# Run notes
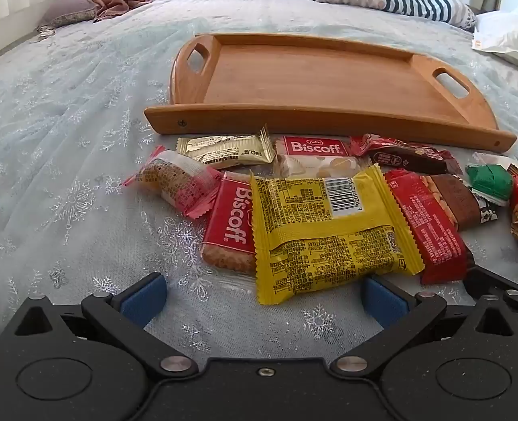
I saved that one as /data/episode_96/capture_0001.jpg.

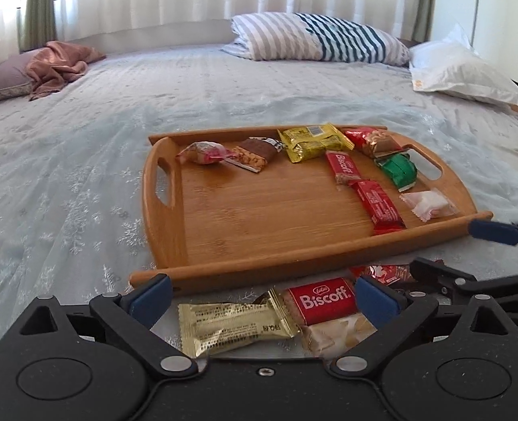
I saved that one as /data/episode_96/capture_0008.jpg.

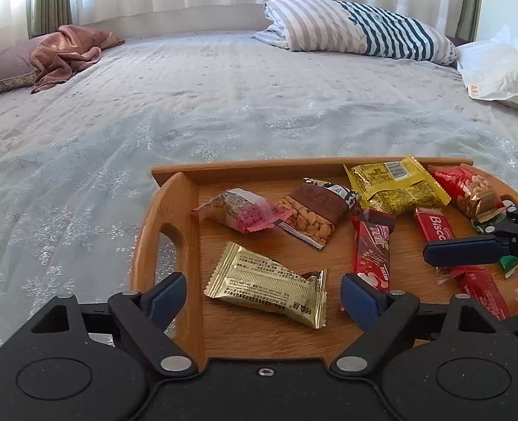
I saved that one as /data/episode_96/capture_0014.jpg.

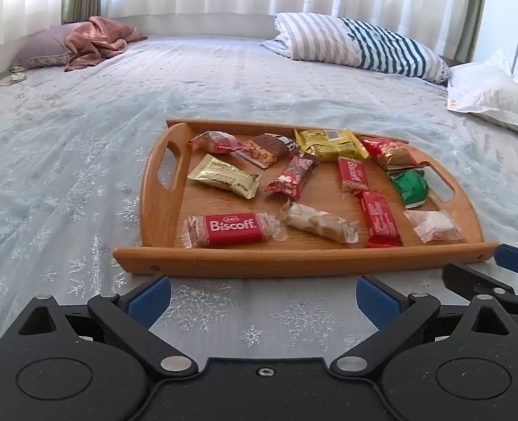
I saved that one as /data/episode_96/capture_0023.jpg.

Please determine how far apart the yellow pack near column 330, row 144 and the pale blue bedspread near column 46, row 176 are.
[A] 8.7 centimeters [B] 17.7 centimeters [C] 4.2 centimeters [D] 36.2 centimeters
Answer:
D
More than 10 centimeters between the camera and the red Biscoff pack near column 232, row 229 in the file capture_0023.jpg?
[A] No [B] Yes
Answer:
B
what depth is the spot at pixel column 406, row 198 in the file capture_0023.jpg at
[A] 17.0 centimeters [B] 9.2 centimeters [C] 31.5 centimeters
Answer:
C
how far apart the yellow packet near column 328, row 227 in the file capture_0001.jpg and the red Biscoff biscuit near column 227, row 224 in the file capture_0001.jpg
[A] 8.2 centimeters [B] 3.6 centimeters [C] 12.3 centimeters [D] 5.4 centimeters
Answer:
D
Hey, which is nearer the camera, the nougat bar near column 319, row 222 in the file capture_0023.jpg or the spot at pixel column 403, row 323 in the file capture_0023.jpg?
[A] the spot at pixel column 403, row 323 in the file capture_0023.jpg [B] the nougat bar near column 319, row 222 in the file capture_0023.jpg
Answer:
A
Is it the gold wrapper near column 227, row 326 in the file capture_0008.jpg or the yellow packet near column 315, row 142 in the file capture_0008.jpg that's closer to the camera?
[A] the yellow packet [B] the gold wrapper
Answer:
B
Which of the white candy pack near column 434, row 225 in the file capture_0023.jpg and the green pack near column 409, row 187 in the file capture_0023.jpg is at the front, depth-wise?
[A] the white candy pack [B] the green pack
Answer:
A
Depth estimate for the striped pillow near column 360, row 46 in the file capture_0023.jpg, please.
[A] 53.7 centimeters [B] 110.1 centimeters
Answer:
B
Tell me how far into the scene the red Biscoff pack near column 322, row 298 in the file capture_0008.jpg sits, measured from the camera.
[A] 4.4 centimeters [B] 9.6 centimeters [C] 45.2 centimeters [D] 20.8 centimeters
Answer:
D
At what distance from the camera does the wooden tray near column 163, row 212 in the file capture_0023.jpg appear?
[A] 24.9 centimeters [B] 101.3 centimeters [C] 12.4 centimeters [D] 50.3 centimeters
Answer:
A
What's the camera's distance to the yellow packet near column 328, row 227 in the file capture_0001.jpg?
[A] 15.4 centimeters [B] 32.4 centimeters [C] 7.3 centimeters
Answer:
A
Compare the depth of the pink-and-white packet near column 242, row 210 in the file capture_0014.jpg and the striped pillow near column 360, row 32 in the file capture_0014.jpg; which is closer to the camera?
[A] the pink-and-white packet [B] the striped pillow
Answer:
A
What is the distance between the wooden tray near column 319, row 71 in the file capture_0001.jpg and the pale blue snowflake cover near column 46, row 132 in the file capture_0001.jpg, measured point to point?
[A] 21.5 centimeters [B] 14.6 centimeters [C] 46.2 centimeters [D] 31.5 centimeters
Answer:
D
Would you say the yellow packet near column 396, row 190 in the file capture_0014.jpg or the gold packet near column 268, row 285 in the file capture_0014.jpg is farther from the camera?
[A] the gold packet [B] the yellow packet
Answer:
B
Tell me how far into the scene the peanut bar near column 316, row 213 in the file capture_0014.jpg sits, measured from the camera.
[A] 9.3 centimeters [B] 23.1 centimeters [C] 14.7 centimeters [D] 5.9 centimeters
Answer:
B
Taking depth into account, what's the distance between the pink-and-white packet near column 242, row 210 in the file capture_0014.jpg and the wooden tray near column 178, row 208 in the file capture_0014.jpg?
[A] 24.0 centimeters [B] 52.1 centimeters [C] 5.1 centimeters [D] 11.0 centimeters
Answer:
C
